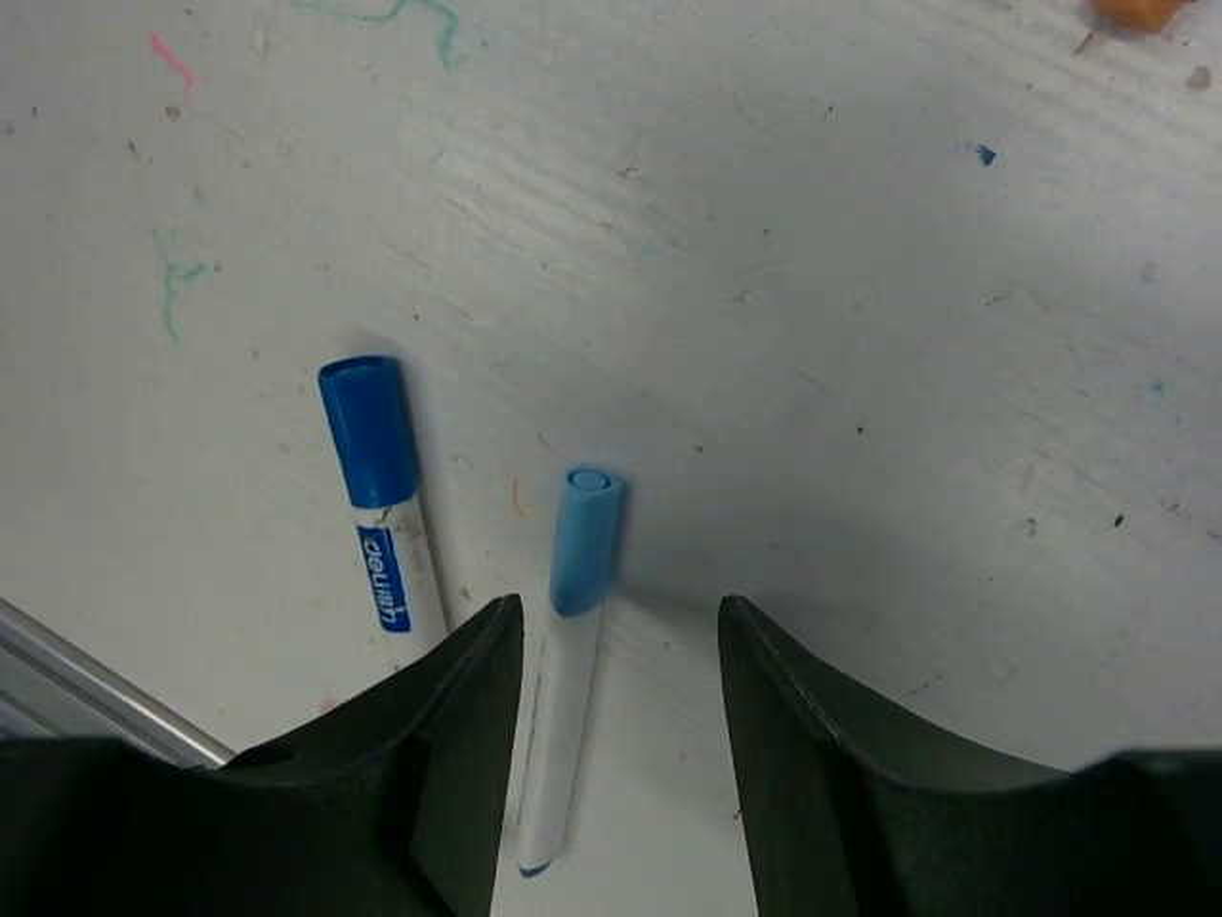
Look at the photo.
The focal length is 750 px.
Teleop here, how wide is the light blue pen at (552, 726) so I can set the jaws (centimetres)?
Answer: 1.3 cm.
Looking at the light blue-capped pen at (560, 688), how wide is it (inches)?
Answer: 0.5 in.
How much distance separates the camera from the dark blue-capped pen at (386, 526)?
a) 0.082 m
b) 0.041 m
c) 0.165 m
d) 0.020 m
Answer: c
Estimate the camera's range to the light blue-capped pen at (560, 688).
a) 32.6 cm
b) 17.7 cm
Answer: b
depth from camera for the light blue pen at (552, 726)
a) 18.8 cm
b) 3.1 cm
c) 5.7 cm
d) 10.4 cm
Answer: a
